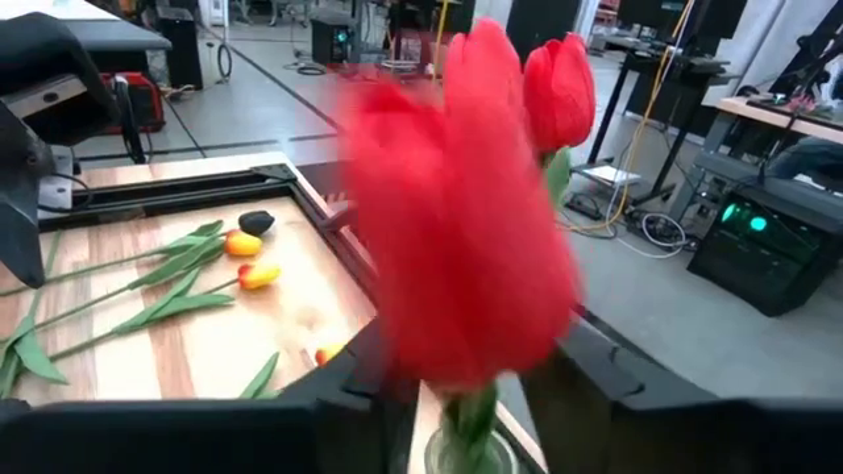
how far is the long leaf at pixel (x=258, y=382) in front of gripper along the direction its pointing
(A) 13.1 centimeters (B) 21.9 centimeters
(B) 21.9 centimeters
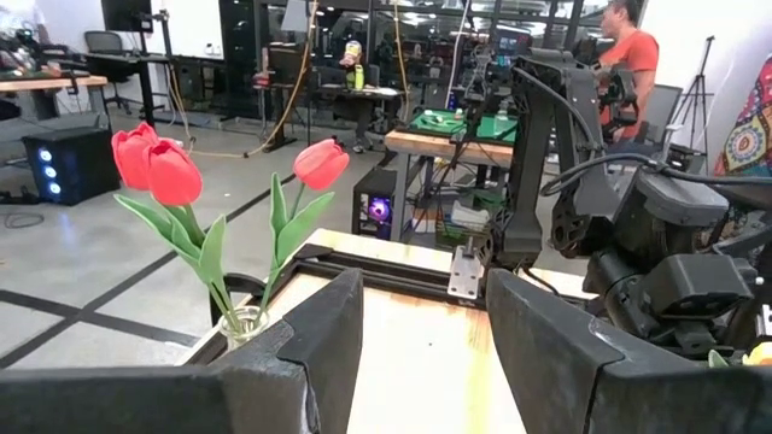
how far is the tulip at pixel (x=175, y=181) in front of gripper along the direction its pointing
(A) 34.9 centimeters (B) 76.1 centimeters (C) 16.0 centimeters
(C) 16.0 centimeters
